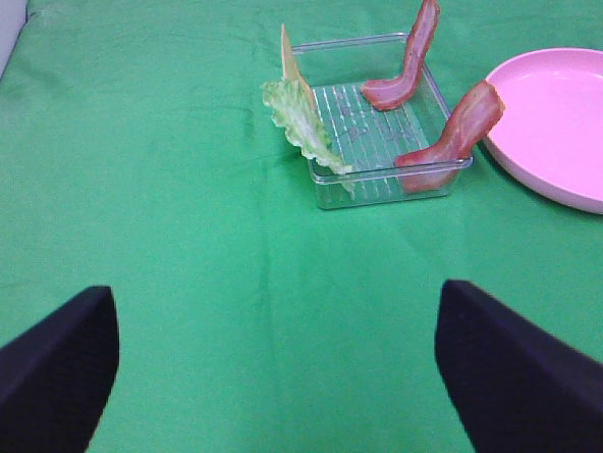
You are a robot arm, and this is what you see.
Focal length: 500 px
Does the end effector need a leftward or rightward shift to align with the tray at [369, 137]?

Horizontally, the tray at [369, 137] is offset from the gripper to the right.

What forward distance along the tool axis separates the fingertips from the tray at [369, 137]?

The fingertips would draw level with the tray at [369, 137] after a forward move of 38.5 cm.

